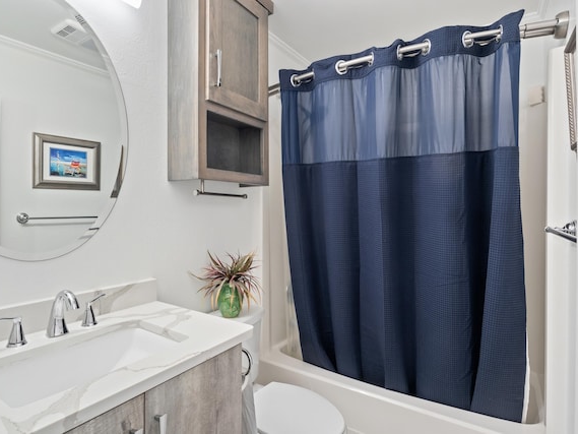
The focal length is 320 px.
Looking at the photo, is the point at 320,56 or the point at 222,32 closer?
the point at 222,32

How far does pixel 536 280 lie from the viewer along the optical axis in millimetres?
1876

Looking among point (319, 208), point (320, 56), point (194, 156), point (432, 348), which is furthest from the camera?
point (320, 56)

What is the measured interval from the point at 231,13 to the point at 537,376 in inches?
94.7

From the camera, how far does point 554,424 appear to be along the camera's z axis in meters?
1.19

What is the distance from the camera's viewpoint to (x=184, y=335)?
0.93m

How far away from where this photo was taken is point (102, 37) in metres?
1.13

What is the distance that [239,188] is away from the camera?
5.93ft

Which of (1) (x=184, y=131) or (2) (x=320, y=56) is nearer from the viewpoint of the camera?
(1) (x=184, y=131)

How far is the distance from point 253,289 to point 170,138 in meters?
0.93

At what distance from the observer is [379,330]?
1651mm

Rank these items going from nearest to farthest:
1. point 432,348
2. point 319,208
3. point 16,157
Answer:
point 16,157
point 432,348
point 319,208

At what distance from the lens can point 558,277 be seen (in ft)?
3.93

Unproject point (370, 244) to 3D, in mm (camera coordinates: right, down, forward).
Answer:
(404, 137, 1641)

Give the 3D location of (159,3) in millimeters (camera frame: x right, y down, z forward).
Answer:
(-544, -896, 1347)

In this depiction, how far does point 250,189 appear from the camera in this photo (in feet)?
6.19

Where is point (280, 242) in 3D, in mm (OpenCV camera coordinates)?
(-56, 164, 2101)

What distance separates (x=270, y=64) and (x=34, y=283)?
1.67 m

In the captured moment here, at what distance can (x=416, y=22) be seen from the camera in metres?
1.91

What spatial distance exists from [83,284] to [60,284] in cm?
7

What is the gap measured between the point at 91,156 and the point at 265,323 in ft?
4.35

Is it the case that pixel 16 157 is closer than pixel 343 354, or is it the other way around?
pixel 16 157

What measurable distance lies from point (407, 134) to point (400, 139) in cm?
4
